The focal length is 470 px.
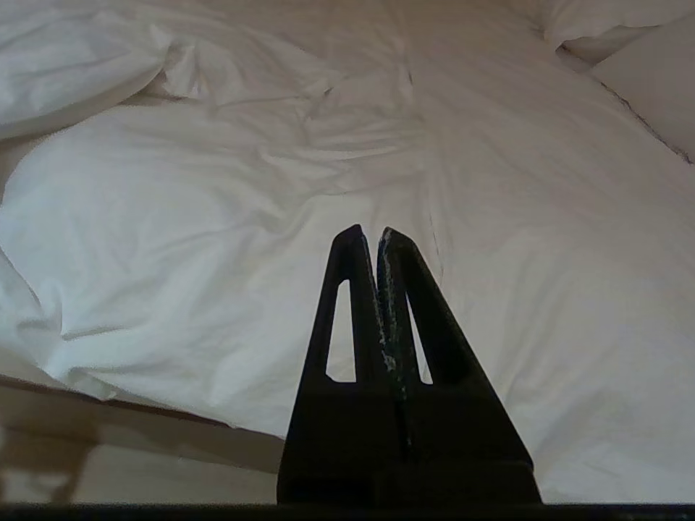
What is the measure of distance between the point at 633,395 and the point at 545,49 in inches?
35.71

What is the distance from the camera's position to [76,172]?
1.473 feet

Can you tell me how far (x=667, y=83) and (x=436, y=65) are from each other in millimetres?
418

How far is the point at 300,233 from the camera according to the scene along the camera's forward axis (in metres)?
0.475

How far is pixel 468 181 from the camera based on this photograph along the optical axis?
0.563 m

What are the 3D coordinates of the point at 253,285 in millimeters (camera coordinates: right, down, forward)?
(-90, 24, 449)

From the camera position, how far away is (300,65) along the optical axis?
0.799 m

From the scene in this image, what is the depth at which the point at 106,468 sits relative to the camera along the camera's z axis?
0.777 meters

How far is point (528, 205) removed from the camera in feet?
1.729

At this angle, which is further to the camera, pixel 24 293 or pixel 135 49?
pixel 135 49

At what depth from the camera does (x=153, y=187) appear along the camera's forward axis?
18.13 inches

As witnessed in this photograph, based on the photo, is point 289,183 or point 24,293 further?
point 289,183

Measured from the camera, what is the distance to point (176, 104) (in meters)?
0.574

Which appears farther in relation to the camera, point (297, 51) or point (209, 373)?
point (297, 51)

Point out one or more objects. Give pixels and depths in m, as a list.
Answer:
- duvet (225, 218): 0.466 m

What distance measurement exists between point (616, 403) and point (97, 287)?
489 millimetres

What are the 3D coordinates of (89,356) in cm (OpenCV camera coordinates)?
(-23.9, 8.9, 42.5)

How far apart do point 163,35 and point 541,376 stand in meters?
0.554
